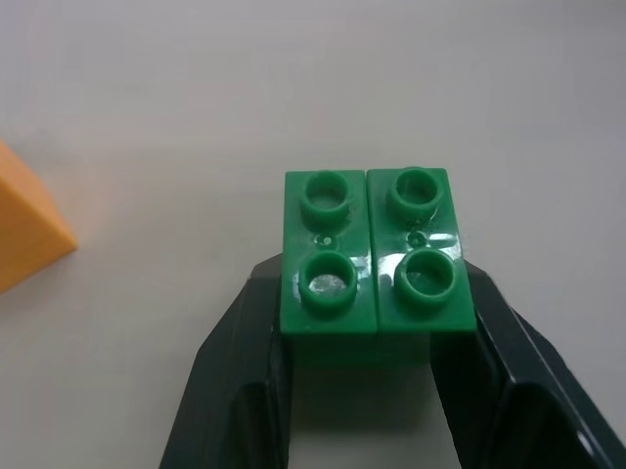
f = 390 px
I'd like the distance from the camera to point (444,189). Round it. Say it as you would aloud.
Answer: Eight centimetres
What's the z-distance of the cube near (373,258) from the camera? Round it. Say it as you would aloud.
Answer: Seven centimetres
Length of the straight line joining point (286,396) and the cube near (373,258)? Round it. Say it as you would aloud.
Answer: Three centimetres
closer to camera: point (7,237) or point (389,272)?
Answer: Point (389,272)
